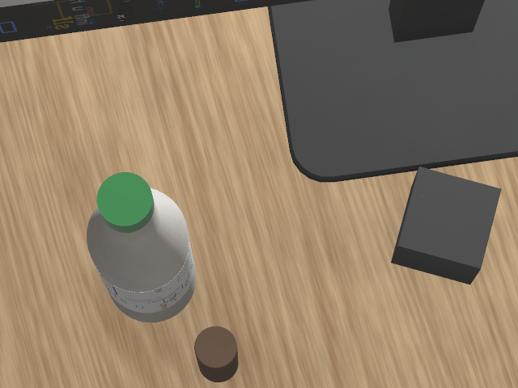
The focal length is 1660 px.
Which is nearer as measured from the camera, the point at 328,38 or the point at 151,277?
the point at 151,277

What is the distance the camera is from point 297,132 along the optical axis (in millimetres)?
1132

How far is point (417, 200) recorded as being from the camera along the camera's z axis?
3.525ft

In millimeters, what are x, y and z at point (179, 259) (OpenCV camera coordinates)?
(-47, 38, 979)

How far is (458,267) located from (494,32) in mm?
178

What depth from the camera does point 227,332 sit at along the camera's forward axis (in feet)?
3.408

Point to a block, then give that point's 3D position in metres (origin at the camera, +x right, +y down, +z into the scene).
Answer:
[446,225], at (0.121, 0.021, 1.070)

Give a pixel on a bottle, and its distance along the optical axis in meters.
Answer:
(141, 249), 0.945 meters

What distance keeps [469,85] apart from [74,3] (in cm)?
31.1

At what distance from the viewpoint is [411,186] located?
3.706 feet

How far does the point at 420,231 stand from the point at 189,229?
6.35 inches

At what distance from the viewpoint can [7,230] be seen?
3.695 ft

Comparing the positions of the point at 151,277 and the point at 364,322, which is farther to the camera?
the point at 364,322

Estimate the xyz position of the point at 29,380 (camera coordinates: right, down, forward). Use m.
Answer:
(-0.152, 0.124, 1.102)

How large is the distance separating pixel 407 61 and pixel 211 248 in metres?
0.187

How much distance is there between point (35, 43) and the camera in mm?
1158

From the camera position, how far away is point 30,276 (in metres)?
1.119

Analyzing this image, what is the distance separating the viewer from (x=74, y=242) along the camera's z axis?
112.4 centimetres
